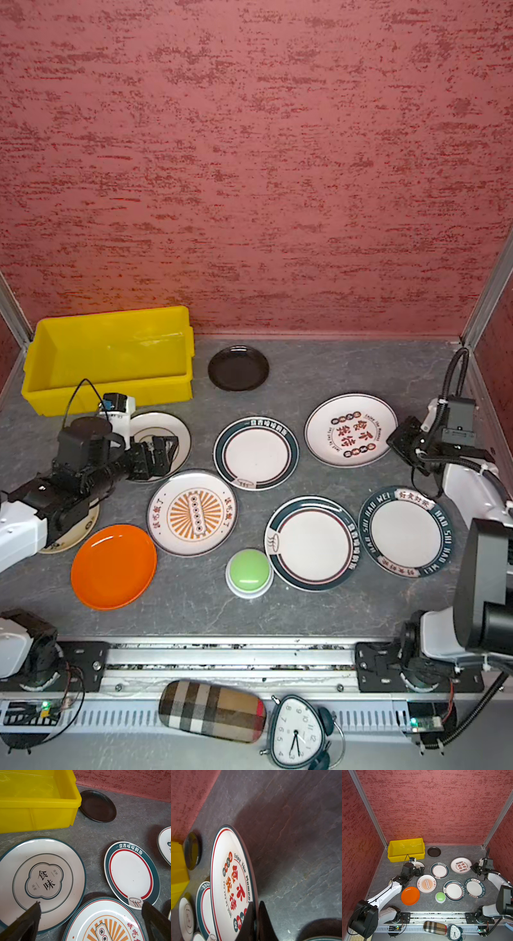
Measured from the fingertips, the emblem plate at x=36, y=884 is 16.4 centimeters away.
